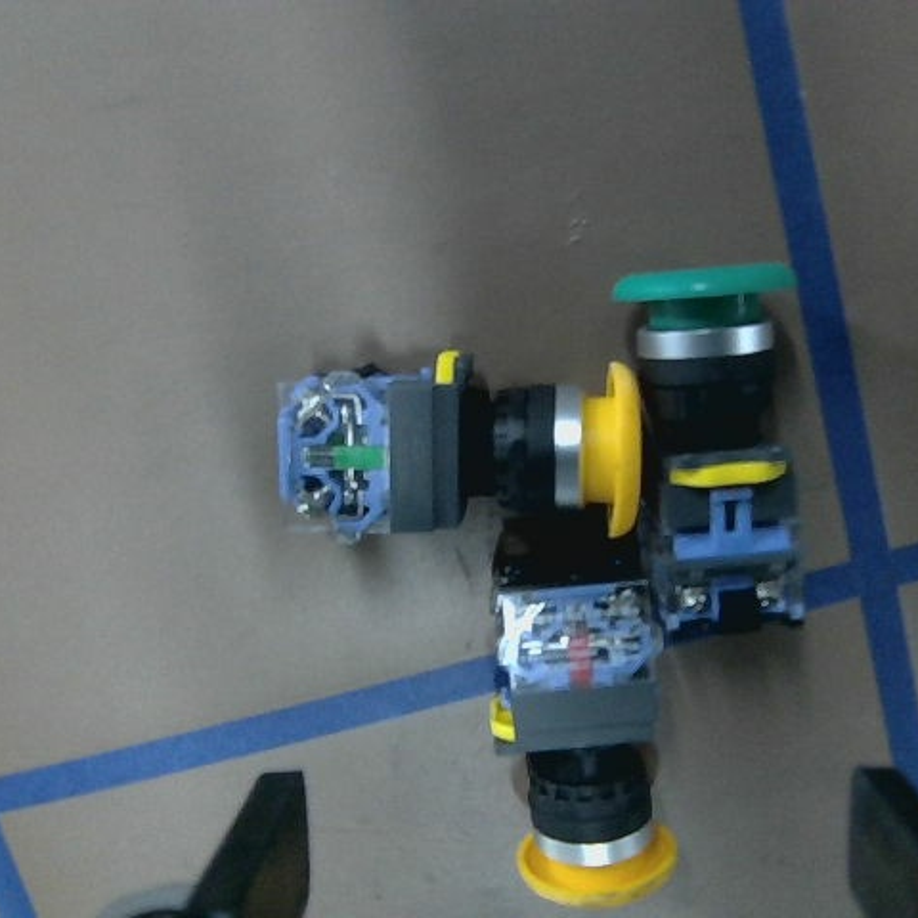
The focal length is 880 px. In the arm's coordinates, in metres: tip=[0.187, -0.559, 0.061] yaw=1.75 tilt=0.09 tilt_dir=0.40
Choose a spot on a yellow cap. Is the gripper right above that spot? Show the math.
Yellow cap: at (588, 888)
Going straight down, the gripper lands at: (566, 689)
Error right in the picture ≈ 0.005 m
Error up in the picture ≈ -0.048 m
Picture right, in the arm's axes = (cos(yaw), sin(yaw)) = (cos(1.75), sin(1.75)) = (-0.178, 0.984)
Picture up, in the arm's axes = (-sin(yaw), cos(yaw)) = (-0.984, -0.178)
Move = error right * picture right + error up * picture up = 0.005 * (-0.178, 0.984) + (-0.048) * (-0.984, -0.178) = (0.046, 0.013) m
Goal = tip + move = (0.187, -0.559) + (0.046, 0.013) = (0.233, -0.546) m
Distance to move = sqrt(0.046^2 + 0.013^2) = 0.048 m
Lined up (within 0.02 m)? 0.048 >= 0.02, so no
